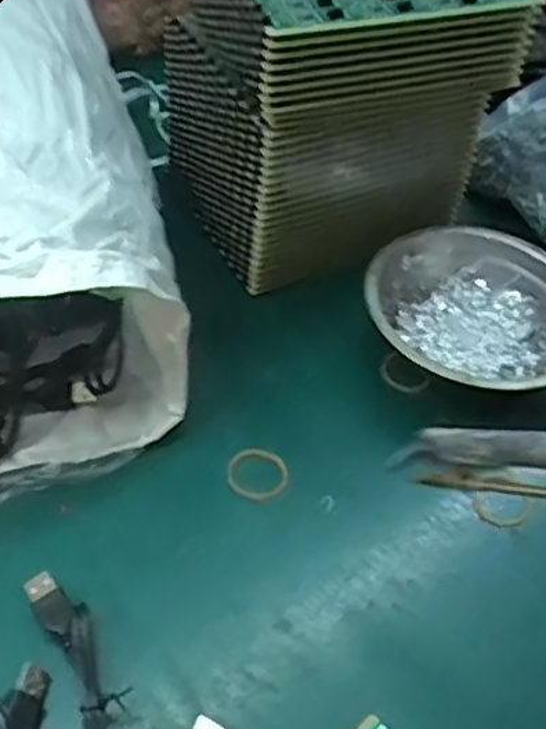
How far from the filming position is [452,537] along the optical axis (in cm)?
38.0

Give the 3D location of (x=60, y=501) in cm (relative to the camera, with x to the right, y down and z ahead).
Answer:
(-10.6, 6.8, 38.4)

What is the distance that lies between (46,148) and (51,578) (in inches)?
8.09

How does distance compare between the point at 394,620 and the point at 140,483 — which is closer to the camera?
the point at 394,620

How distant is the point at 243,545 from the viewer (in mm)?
375

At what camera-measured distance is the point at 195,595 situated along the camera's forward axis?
0.36 meters

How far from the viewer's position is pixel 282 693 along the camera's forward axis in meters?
0.33

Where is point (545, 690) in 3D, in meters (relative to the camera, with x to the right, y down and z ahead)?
(0.118, 0.141, 0.340)

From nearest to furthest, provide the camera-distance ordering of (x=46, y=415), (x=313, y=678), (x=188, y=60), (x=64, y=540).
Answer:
(x=313, y=678), (x=64, y=540), (x=46, y=415), (x=188, y=60)

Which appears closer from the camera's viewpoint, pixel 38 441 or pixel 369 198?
pixel 38 441

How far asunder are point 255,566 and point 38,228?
182 millimetres

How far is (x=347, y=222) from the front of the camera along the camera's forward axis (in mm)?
502

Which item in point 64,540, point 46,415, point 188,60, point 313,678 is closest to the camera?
point 313,678

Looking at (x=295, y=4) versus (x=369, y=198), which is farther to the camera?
(x=369, y=198)

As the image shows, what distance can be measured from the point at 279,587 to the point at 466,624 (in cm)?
8.6

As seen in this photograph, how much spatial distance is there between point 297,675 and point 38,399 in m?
0.20

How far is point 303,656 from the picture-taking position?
0.34m

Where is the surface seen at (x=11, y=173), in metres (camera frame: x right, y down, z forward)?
(-0.120, -0.088, 0.353)

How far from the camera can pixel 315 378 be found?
452 millimetres

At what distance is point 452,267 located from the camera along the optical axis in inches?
19.23

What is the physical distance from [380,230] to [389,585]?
0.25 m

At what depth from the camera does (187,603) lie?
13.95 inches

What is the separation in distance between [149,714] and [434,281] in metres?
0.30
